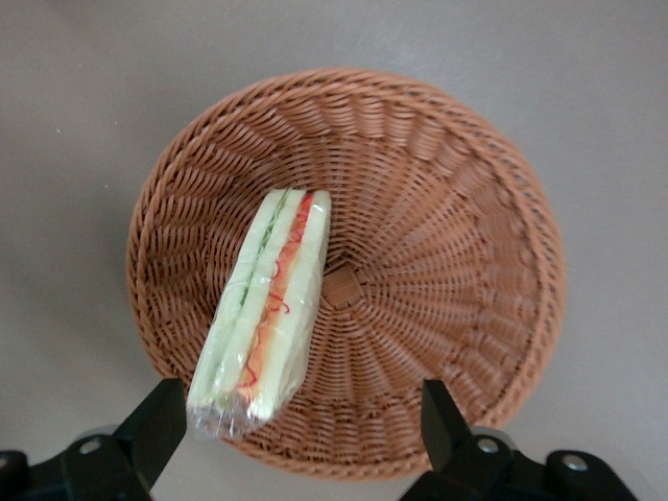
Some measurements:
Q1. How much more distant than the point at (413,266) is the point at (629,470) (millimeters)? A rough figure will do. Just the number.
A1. 52

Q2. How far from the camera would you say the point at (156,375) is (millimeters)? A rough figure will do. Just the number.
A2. 368

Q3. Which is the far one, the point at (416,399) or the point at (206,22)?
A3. point at (416,399)

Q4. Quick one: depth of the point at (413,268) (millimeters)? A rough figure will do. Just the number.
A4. 298

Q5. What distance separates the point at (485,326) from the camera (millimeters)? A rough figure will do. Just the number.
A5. 303

